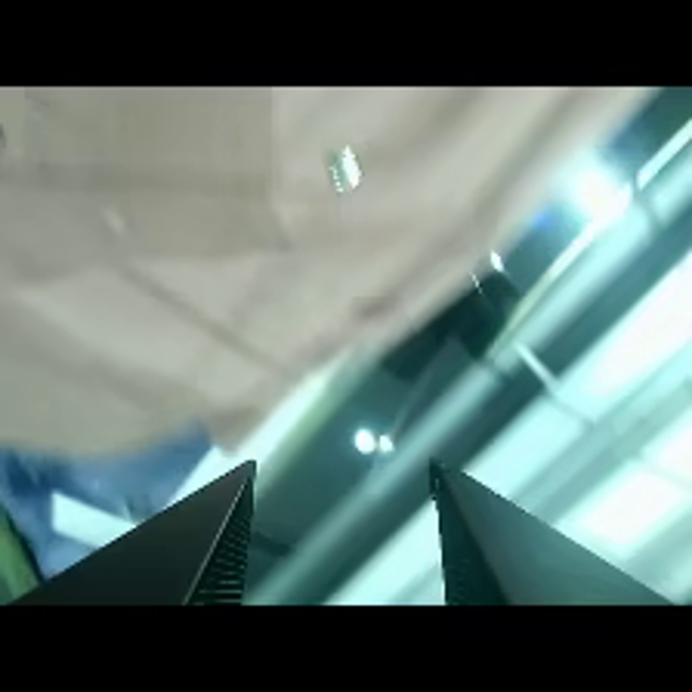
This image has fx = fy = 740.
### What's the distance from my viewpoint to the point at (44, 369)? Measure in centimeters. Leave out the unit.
28.6

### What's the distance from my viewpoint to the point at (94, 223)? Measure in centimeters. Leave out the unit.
26.1

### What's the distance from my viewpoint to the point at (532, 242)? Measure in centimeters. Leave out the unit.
27.1

